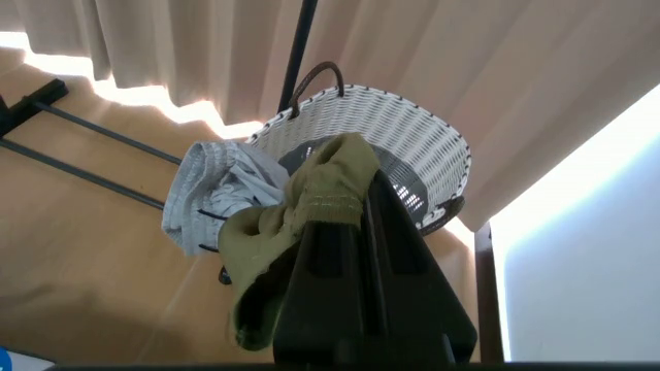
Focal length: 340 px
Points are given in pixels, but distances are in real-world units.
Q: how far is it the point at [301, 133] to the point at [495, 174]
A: Approximately 61.9 cm.
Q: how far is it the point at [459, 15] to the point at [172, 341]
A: Approximately 93.5 cm.
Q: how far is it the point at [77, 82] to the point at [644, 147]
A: Approximately 141.4 cm.
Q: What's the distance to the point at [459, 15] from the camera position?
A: Approximately 76.7 cm.
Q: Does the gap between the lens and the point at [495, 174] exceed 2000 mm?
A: No.
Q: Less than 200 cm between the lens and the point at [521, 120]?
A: Yes.
